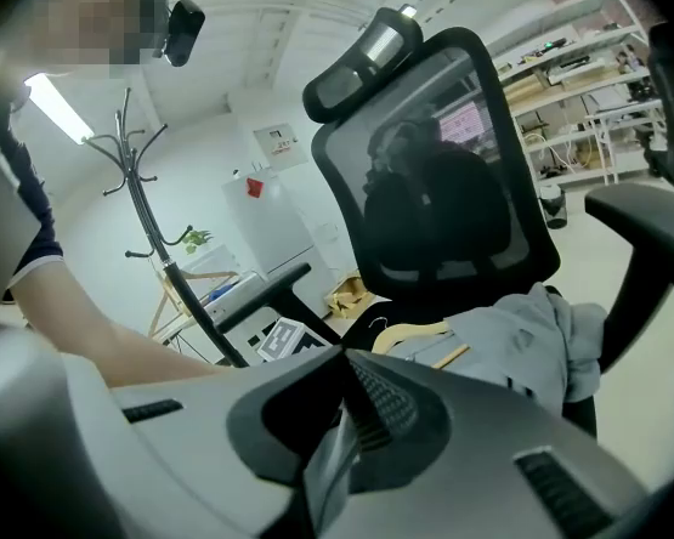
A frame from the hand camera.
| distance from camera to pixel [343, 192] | 19 in. |
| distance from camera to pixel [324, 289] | 67 in. |
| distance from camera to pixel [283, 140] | 70 in. |
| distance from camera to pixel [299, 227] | 61 in. |
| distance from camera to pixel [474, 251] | 13 in. |
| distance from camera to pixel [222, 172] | 66 in. |
